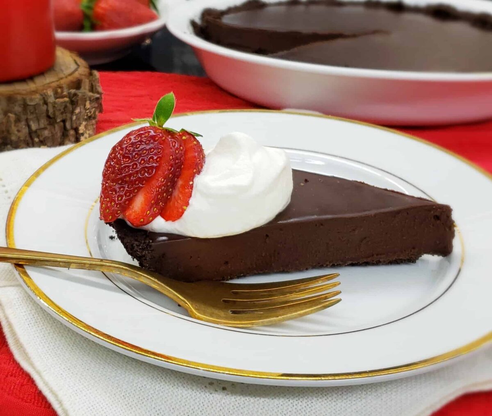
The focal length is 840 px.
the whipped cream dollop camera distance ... 26.8cm
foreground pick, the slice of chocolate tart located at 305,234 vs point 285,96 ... the slice of chocolate tart located at 305,234
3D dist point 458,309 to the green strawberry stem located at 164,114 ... 10.8cm
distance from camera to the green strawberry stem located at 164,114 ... 26.8cm
